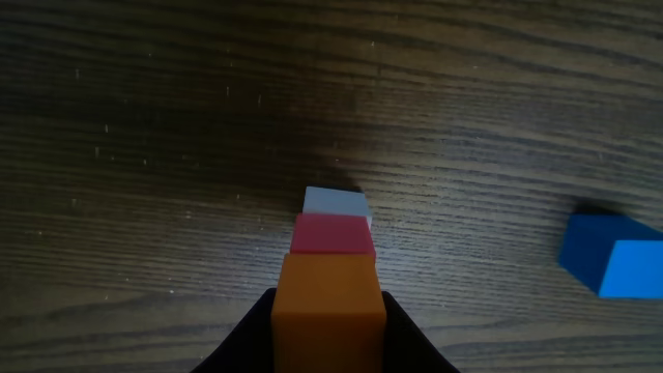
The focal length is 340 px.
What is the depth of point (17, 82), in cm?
13.5
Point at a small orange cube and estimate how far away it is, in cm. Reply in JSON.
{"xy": [323, 304], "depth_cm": 8.0}
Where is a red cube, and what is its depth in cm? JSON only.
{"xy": [332, 233], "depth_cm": 11.3}
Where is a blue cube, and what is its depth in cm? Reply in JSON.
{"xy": [611, 255], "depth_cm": 13.0}
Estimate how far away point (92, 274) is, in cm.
16.2
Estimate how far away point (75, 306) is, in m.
0.167
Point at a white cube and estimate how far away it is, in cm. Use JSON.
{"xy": [337, 202], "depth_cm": 13.8}
